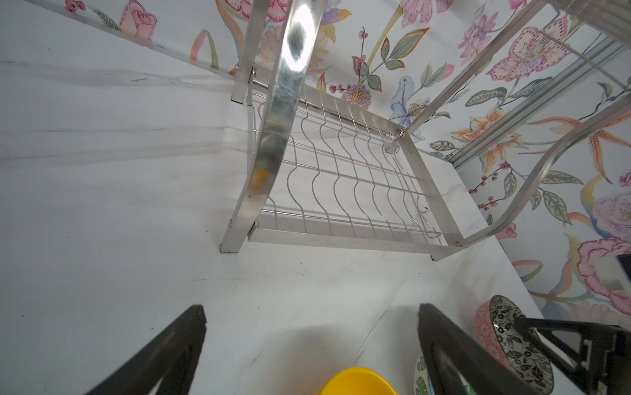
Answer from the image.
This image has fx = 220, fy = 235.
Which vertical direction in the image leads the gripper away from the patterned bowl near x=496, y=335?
up
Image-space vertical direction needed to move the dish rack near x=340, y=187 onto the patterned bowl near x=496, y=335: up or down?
down
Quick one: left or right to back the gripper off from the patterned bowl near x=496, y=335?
left
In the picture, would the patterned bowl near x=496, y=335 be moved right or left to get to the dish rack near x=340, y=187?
left
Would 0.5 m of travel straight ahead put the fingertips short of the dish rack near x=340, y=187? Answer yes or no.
no
